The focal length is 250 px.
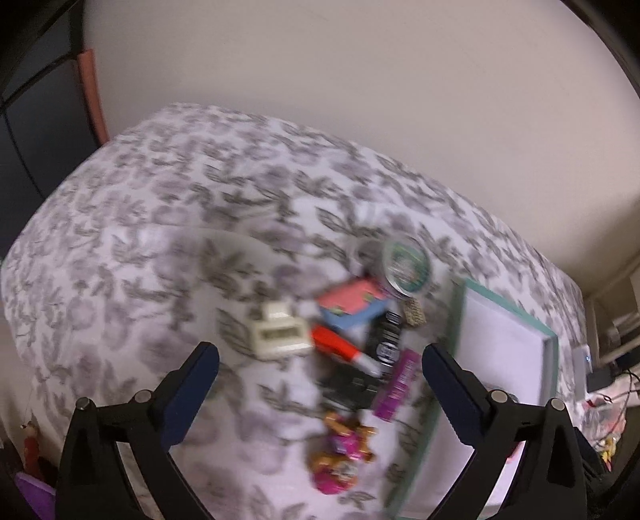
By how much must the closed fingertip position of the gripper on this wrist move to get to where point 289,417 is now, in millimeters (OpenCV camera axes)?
(-28, 98, 71)

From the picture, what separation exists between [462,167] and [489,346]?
12.98 inches

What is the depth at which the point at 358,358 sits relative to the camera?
208 mm

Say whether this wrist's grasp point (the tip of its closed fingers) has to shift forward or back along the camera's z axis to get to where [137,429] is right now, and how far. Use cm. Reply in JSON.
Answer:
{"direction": "back", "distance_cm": 8.4}

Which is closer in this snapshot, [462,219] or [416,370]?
[416,370]

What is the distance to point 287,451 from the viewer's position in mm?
183

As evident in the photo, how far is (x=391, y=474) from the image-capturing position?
7.03 inches

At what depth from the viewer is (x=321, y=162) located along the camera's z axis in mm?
391

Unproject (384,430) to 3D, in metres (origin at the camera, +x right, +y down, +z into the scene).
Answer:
(0.065, 0.154, 0.204)

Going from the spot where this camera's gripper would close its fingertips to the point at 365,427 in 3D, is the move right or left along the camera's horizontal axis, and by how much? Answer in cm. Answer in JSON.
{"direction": "right", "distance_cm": 4.2}

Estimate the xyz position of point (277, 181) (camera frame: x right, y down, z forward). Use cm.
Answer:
(-6.4, -14.3, 35.4)

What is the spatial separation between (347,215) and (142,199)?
0.327m

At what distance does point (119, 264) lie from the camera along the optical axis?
247 mm

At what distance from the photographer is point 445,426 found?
0.205 metres

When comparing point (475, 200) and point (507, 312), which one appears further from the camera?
point (475, 200)

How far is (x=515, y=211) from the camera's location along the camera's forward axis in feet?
1.241

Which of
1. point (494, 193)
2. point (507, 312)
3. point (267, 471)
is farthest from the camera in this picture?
point (494, 193)

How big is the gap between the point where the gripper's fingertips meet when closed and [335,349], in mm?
93

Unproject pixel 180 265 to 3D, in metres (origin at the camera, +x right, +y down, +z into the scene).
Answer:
(-0.166, -0.012, 0.261)

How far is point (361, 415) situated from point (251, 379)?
0.369 ft

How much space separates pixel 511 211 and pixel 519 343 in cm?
28.0

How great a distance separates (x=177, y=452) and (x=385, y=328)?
0.245 m

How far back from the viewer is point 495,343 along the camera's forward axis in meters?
0.262

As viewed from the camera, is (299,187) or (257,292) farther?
(299,187)

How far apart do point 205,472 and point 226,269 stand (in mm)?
223

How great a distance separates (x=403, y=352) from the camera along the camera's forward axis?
0.245 m

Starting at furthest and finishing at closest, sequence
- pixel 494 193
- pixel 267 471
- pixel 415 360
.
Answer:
pixel 494 193, pixel 415 360, pixel 267 471
